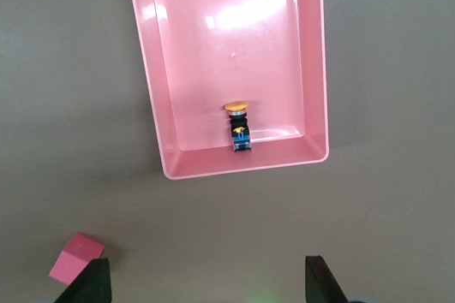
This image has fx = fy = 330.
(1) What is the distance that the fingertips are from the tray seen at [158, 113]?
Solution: About 33.9 centimeters straight-line.
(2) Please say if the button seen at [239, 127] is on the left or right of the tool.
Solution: right
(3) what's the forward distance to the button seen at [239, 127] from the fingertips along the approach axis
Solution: The button seen at [239, 127] is 37.4 centimeters ahead.
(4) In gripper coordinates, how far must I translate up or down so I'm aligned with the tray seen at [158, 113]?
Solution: Move the gripper 6.2 centimeters up.
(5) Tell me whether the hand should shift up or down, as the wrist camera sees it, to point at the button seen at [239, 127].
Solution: The answer is up.
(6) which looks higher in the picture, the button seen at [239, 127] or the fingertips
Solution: In the picture, the button seen at [239, 127] appears higher than the fingertips.
